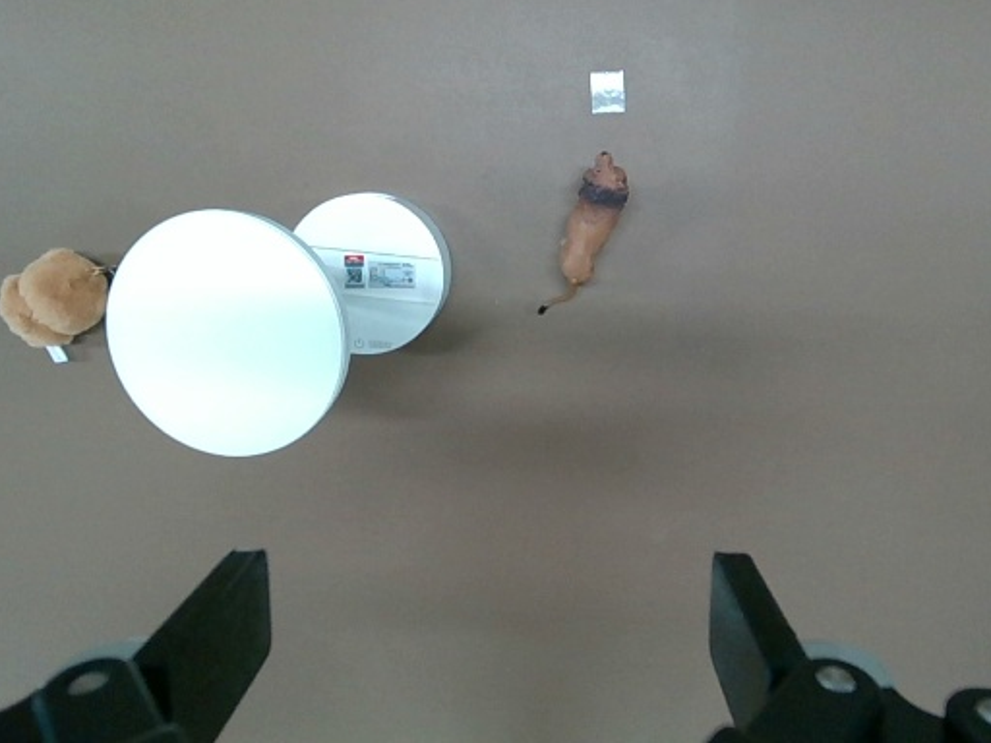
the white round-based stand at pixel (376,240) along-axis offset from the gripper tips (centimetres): 38.6
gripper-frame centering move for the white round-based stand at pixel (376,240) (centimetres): left: 10.9 and up: 6.2
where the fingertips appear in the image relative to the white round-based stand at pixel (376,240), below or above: below
